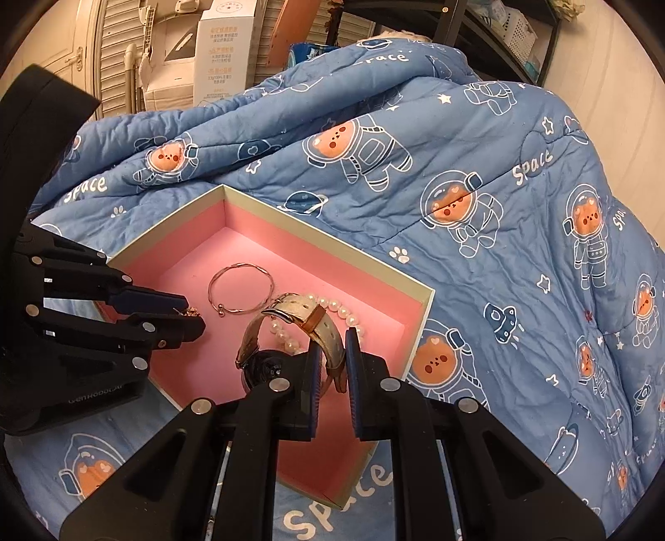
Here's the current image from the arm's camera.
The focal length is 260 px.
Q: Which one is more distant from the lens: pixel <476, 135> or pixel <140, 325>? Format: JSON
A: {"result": "pixel <476, 135>"}
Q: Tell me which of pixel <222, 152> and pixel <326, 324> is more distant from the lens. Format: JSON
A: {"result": "pixel <222, 152>"}
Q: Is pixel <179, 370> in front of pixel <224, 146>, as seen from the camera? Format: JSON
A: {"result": true}
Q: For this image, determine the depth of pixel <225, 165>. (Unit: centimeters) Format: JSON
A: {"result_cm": 27.2}
